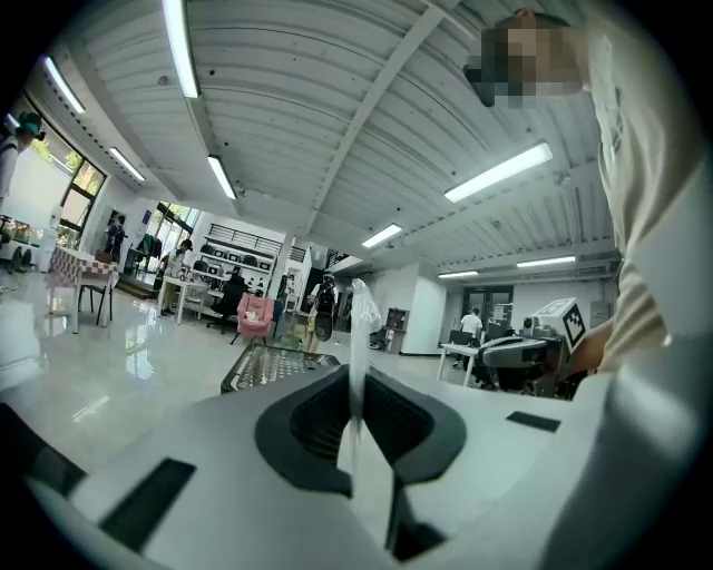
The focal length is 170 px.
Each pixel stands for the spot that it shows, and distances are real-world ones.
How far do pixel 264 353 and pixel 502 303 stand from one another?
642.9 centimetres

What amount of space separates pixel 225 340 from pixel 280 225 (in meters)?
3.20

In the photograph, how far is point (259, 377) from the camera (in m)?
0.66

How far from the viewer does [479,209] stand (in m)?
2.09

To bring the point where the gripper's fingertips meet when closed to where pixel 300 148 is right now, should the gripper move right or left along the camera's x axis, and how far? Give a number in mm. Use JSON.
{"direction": "left", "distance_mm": 761}

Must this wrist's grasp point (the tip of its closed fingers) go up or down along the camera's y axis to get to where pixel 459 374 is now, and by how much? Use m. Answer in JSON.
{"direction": "down", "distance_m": 2.050}

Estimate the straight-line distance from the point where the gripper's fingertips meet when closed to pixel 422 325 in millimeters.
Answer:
5311

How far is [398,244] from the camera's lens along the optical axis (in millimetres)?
3805

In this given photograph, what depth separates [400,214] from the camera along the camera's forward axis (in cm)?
294.9

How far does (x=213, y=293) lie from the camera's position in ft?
9.69

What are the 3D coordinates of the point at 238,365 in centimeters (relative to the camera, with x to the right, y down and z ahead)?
(-57.9, 40.0, 68.5)

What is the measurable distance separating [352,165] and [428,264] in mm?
3950

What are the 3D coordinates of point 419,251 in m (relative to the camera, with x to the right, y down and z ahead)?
(1.702, -0.921, 4.333)

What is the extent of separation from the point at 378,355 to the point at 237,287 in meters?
3.69

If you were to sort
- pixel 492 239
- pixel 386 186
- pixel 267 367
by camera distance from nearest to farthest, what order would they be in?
pixel 267 367 < pixel 386 186 < pixel 492 239

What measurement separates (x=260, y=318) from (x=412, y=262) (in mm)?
4415

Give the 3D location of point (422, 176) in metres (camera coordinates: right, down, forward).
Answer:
(0.893, -1.466, 1.947)

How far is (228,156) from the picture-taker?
6.341ft

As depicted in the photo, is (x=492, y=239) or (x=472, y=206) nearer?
(x=472, y=206)

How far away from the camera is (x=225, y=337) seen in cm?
251.3

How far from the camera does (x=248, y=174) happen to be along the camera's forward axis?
2.40 m

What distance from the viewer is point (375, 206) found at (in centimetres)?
288.7

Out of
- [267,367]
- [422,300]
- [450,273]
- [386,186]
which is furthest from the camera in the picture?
[422,300]

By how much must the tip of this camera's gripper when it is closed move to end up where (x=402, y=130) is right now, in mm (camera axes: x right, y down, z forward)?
(483, -1693, 1266)

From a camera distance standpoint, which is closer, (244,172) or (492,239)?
(244,172)

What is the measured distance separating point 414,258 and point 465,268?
57.91 inches

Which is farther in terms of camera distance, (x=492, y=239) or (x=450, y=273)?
(x=450, y=273)
